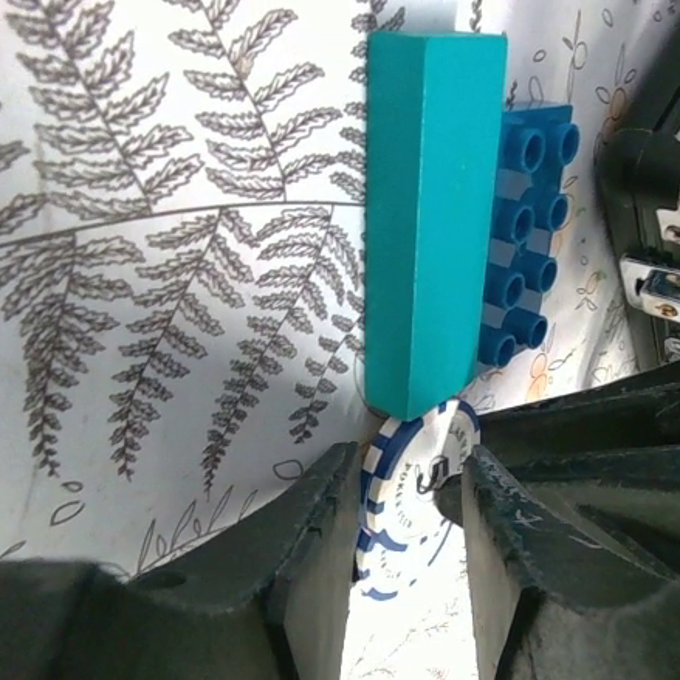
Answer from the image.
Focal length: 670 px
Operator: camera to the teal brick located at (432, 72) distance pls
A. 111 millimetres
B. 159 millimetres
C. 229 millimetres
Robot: A
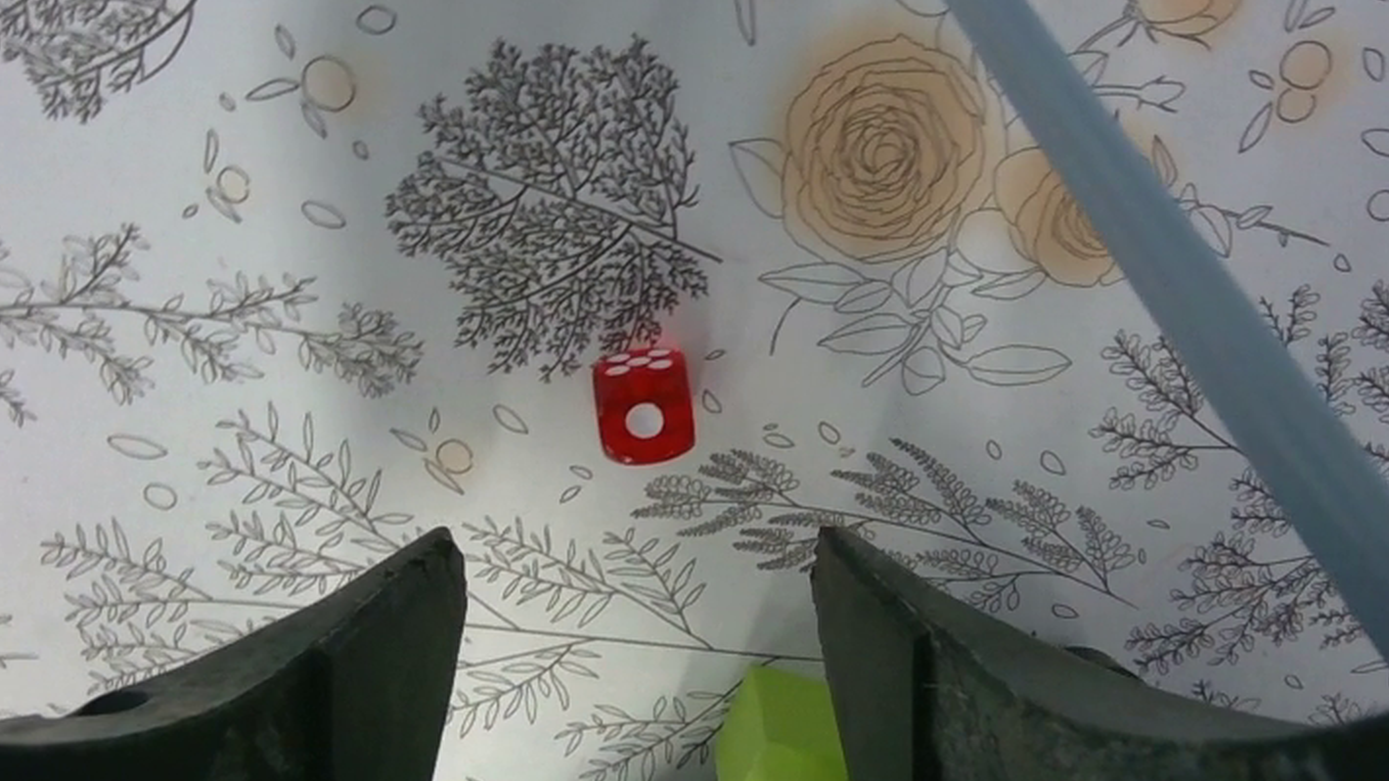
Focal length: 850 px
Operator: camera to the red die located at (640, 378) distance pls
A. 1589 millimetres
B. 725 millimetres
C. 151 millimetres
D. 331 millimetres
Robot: C
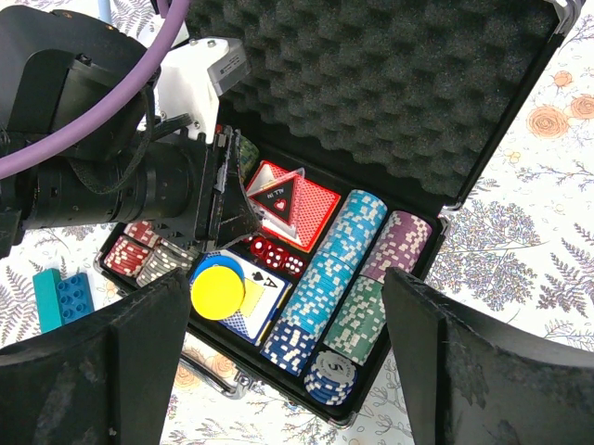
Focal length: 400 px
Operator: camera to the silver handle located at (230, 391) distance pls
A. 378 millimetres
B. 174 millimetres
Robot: A
